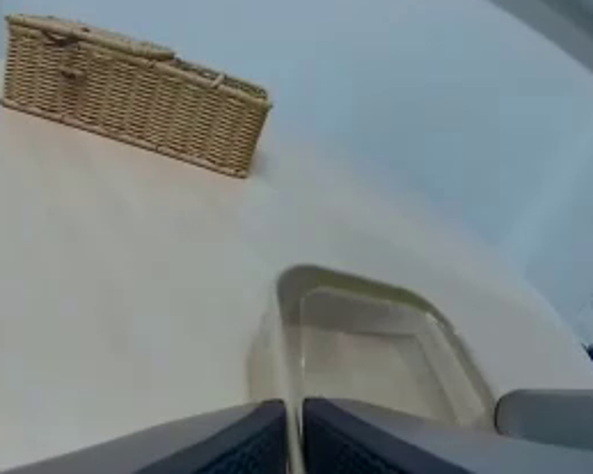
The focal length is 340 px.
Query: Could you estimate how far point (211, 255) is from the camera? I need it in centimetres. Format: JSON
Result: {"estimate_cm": 23.9}
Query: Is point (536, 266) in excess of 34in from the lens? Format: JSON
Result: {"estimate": true}
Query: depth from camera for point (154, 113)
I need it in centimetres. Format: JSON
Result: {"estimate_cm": 32.3}
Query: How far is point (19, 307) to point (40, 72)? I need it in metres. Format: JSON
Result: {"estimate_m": 0.281}
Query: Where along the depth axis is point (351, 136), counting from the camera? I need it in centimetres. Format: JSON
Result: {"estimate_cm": 107.1}
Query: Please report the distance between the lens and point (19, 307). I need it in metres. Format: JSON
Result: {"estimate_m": 0.136}
